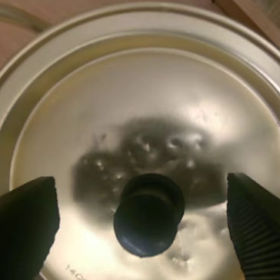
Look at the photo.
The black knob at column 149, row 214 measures 2.3 cm across.
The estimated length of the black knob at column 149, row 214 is 3.3 cm.
